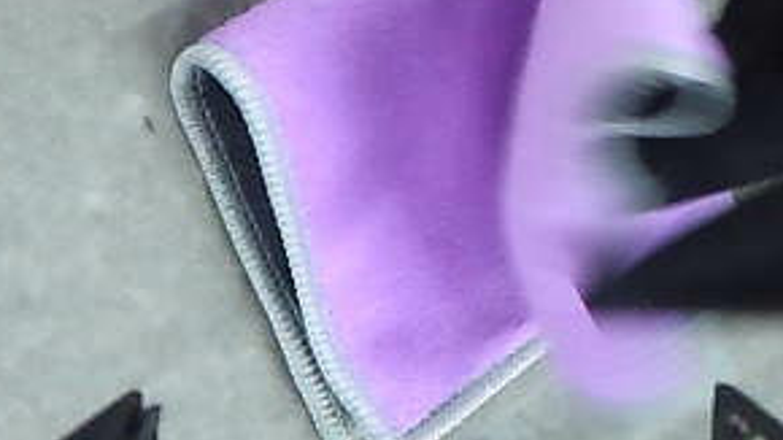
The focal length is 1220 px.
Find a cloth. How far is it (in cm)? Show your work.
Position in the image: (411, 125)
Edge pixels: (238, 248), (730, 84)
Apparent size = √((730 - 238)² + (248 - 84)²) = 519 px
True size ≈ 12.0 cm
Depth = focal length × true size / apparent size = 1220 × 12.0 / 519 = 28.2 cm
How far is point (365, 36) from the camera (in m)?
0.290
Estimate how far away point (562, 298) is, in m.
0.253
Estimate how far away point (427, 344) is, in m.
0.304
